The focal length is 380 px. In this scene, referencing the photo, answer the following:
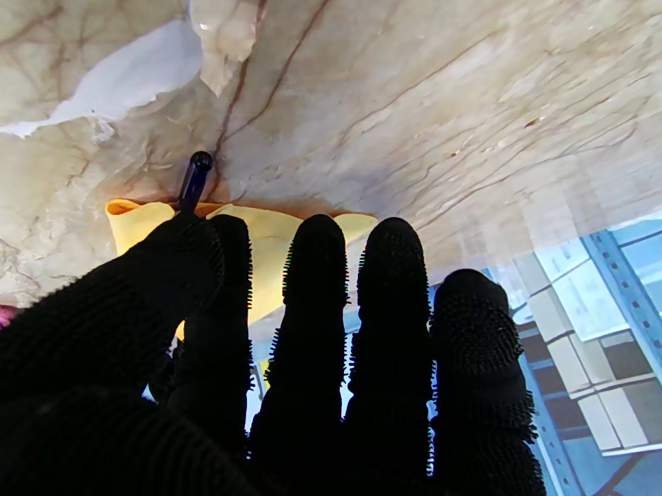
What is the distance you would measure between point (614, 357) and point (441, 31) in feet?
1.137

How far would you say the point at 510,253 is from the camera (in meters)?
0.354

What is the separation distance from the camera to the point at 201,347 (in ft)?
0.370

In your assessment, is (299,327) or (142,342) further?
(299,327)

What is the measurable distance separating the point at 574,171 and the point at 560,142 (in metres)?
0.044

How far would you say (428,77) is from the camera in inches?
3.90

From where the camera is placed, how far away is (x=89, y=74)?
2.76 inches

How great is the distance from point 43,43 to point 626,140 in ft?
0.675

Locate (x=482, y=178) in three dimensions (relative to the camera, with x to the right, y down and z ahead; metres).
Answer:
(0.064, -0.030, 0.170)

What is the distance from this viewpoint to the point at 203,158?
0.341 feet

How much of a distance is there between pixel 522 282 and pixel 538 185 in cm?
21.0

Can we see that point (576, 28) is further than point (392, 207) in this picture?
No

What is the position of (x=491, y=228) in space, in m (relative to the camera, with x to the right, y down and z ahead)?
(0.102, -0.012, 0.253)

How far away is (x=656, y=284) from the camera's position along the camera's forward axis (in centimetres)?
32.5

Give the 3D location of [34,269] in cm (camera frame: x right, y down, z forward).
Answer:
(-12.1, 0.8, 14.2)

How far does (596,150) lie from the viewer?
0.567 ft

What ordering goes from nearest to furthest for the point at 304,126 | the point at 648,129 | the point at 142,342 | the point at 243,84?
the point at 142,342, the point at 243,84, the point at 304,126, the point at 648,129

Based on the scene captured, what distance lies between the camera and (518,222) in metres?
0.259

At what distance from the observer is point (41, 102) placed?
7.3 cm

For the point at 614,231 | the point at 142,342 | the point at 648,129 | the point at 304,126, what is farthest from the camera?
the point at 614,231

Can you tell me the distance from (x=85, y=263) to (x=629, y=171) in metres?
0.269

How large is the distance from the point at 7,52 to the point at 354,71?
6.9 cm
